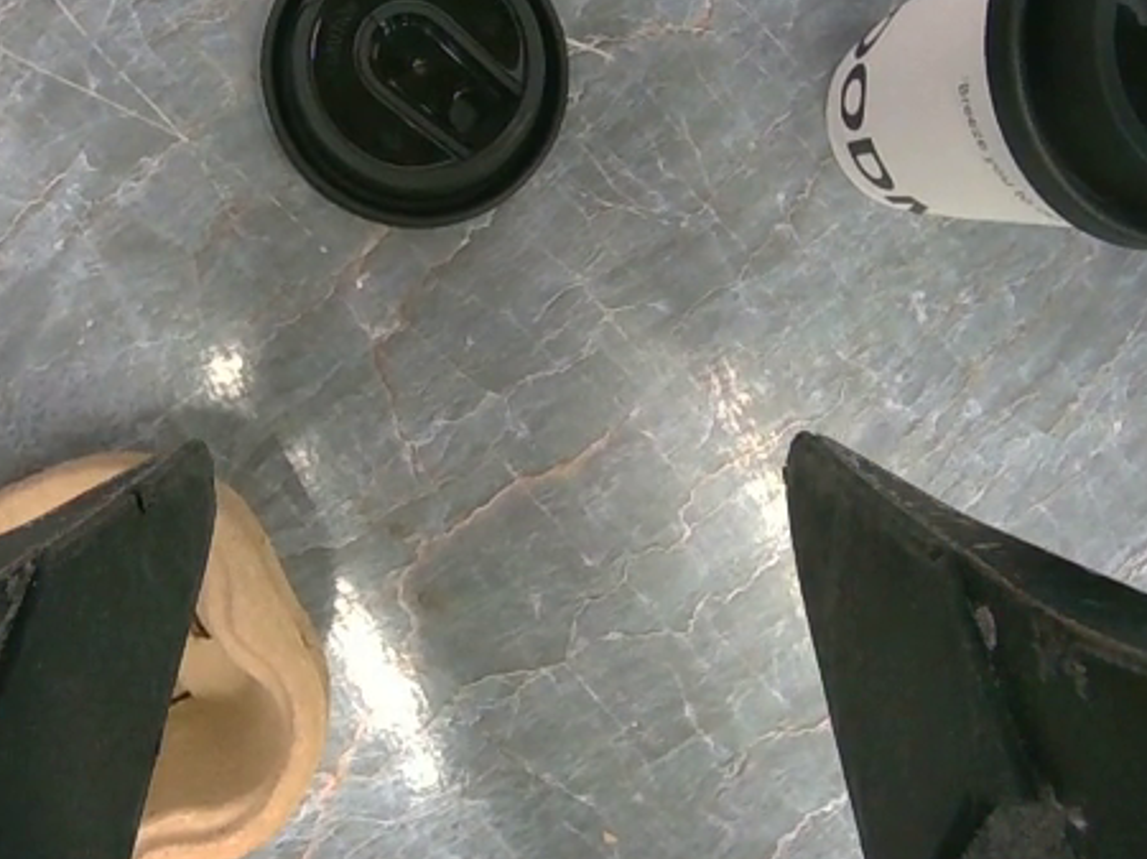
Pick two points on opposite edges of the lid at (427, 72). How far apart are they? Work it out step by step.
True span ≈ 8.8 cm
Edges: (263, 72), (567, 72)
Span in the image = 567 - 263 = 304 px
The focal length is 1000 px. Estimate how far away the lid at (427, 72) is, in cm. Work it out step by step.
Distance from the camera = focal length × true span / span in the image = 1000 × 8.8 / 304 = 28.9 cm
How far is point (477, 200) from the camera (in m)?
0.294
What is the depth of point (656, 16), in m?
0.307
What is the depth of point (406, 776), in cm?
31.0
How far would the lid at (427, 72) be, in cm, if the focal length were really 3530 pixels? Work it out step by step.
Distance from the camera = focal length × true span / span in the image = 3530 × 8.8 / 304 = 102.2 cm
